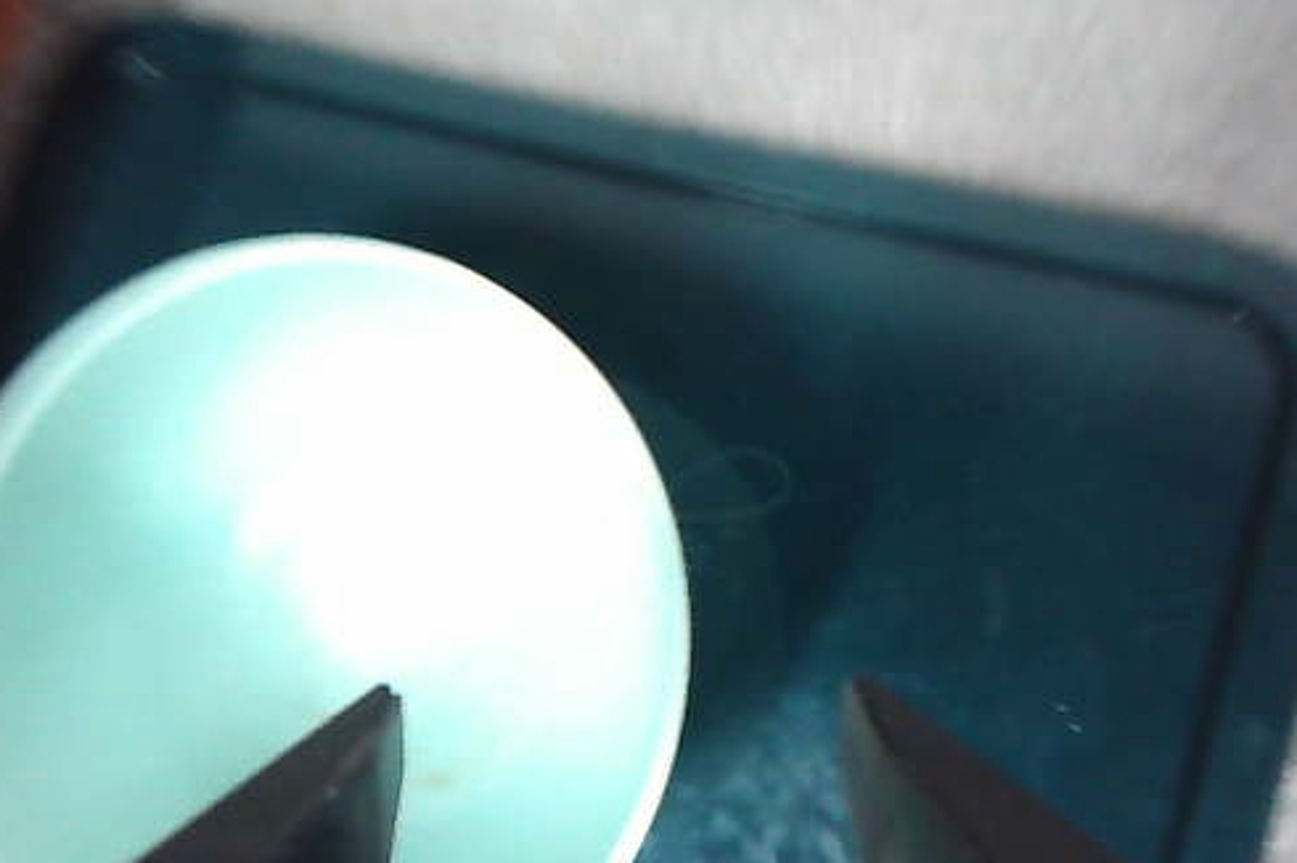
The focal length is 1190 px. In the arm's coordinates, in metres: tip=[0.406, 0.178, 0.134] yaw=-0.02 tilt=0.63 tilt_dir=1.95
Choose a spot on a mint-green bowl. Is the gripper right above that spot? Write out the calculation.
Mint-green bowl: pixel (284, 628)
Spot straight below the gripper: (767, 708)
Offset right in the image ≈ -0.091 m
Offset up in the image ≈ 0.014 m
Image right, in the arm's axes = (cos(yaw), sin(yaw)) = (cos(-0.02), sin(-0.02)) = (1.000, -0.020)
Image up, in the arm's axes = (-sin(yaw), cos(yaw)) = (0.020, 1.000)
Move = offset right × image right + offset up × image up = -0.091 × (1.000, -0.020) + 0.014 × (0.020, 1.000) = (-0.091, 0.016) m
Target = tip + move = (0.406, 0.178) + (-0.091, 0.016) = (0.315, 0.194) m
Length of the move = √((-0.091)² + 0.016²) = 0.092 m
Lined up (within 0.02 m)? 0.092 ≥ 0.02, so no
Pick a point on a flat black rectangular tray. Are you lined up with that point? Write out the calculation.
Flat black rectangular tray: pixel (1023, 493)
Spot straight below the gripper: (767, 708)
Offset right in the image ≈ 0.046 m
Offset up in the image ≈ 0.038 m
Image right, in the arm's axes = (cos(yaw), sin(yaw)) = (cos(-0.02), sin(-0.02)) = (1.000, -0.020)
Image up, in the arm's axes = (-sin(yaw), cos(yaw)) = (0.020, 1.000)
Move = offset right × image right + offset up × image up = 0.046 × (1.000, -0.020) + 0.038 × (0.020, 1.000) = (0.047, 0.037) m
Target = tip + move = (0.406, 0.178) + (0.047, 0.037) = (0.453, 0.215) m
Length of the move = √(0.047² + 0.037²) = 0.060 m
Lined up (within 0.02 m)? 0.060 ≥ 0.02, so no
